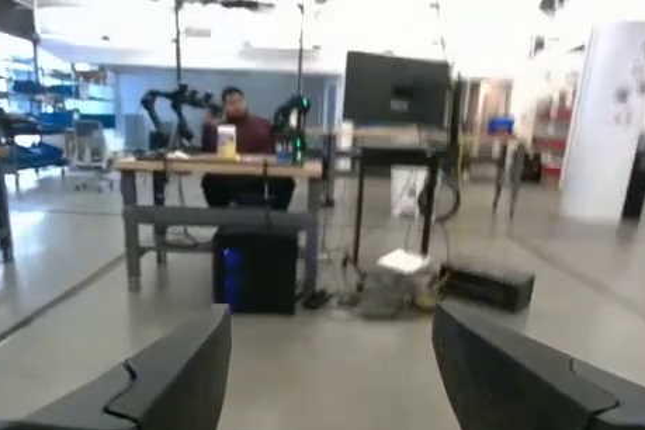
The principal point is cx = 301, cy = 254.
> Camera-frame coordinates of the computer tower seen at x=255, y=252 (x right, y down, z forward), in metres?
-0.251, 0.008, 2.686
